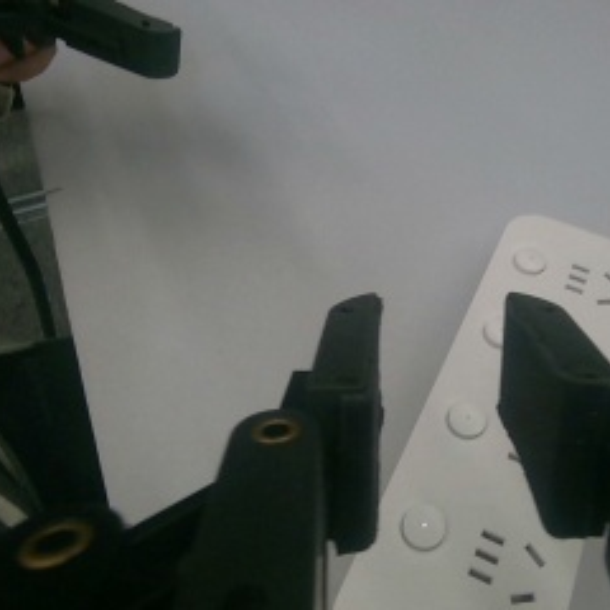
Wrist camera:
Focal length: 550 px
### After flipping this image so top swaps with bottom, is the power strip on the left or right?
right

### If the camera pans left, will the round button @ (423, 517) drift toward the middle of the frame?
no

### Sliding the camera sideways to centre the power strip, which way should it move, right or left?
right

